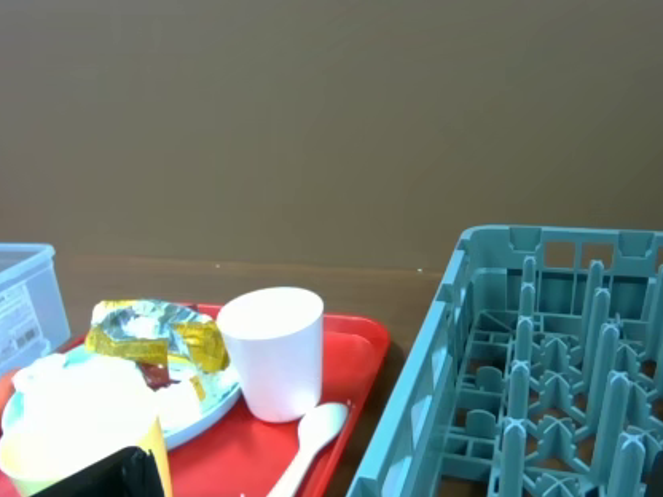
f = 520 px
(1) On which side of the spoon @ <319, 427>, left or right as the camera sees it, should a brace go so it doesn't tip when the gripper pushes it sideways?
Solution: left
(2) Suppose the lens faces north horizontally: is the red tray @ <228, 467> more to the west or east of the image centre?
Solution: west
